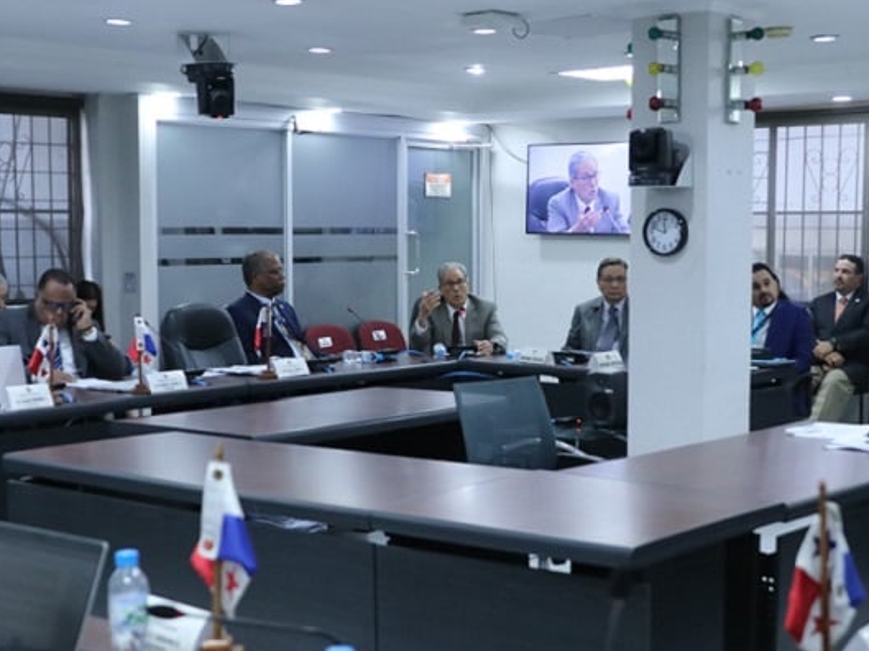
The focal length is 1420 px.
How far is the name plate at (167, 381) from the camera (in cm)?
612.9
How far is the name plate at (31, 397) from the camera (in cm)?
550.0
